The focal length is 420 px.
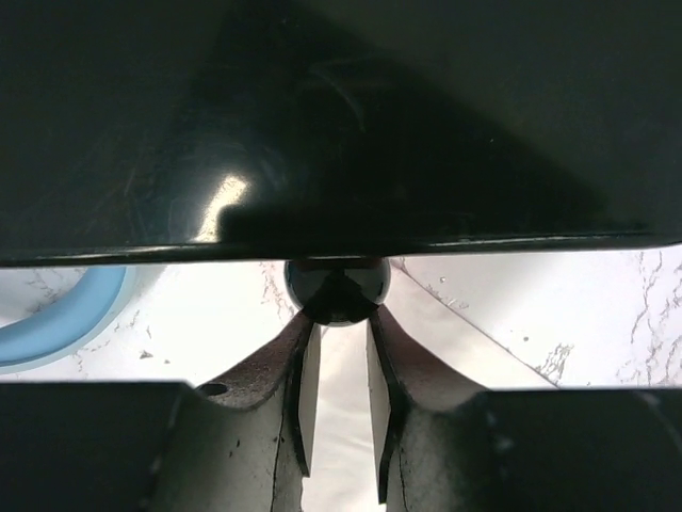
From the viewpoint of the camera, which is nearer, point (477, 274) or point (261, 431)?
point (261, 431)

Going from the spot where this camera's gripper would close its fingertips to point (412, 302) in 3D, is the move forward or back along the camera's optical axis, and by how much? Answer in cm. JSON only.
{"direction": "forward", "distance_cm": 13.9}

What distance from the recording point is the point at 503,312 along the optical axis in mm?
295

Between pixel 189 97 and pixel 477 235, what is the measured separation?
0.058 m

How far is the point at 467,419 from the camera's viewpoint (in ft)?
0.140

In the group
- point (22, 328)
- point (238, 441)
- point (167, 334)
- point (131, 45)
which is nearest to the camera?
point (238, 441)

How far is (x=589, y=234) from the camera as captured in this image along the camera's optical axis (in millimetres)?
78

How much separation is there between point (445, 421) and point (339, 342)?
254mm

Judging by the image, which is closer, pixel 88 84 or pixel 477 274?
pixel 88 84

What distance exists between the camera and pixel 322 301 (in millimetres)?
119

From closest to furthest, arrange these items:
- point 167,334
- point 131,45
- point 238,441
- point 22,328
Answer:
1. point 238,441
2. point 131,45
3. point 22,328
4. point 167,334

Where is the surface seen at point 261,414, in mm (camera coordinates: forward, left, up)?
(61, 12, -23)

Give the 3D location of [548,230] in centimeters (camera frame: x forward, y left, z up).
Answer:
(7.8, -3.8, 0.5)

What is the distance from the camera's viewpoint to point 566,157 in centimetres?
7.6

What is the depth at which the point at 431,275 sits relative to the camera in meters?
0.284

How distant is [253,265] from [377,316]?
6.67 inches

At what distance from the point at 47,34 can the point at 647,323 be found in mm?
370

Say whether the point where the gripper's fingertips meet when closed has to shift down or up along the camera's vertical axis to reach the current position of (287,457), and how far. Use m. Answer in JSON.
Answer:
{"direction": "down", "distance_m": 0.022}

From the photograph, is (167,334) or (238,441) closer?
(238,441)

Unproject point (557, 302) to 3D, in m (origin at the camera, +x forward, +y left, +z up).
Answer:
(0.296, -0.150, -0.032)

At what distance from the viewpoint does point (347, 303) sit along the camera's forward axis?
0.120 metres

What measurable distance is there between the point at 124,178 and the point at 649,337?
1.184ft

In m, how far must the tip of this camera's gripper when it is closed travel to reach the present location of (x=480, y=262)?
0.165

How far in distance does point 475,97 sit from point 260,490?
0.077 metres

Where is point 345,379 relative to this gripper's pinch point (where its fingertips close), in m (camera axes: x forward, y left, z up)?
(0.153, -0.001, -0.069)

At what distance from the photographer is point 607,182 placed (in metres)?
0.077

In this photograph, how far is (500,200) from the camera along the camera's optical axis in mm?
77
